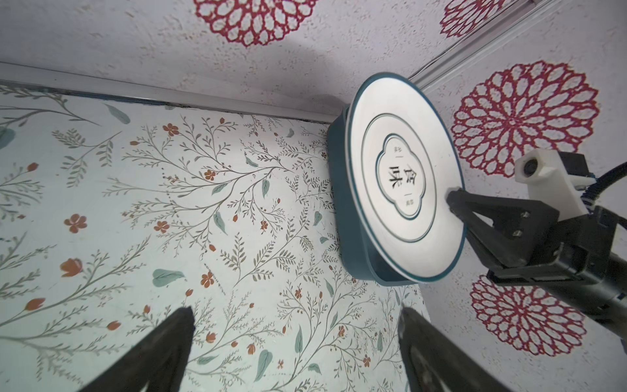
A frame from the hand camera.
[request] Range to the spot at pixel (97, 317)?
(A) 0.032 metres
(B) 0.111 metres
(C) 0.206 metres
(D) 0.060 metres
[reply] (C)
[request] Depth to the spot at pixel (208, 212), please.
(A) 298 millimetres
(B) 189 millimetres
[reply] (A)
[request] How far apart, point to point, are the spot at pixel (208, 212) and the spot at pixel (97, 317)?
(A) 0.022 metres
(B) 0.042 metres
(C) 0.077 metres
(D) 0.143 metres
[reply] (D)
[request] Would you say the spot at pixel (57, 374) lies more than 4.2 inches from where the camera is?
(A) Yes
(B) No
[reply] (A)
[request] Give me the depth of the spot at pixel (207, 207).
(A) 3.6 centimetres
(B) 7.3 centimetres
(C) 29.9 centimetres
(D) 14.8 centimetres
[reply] (C)
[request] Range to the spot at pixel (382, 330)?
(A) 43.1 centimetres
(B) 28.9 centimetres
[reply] (A)
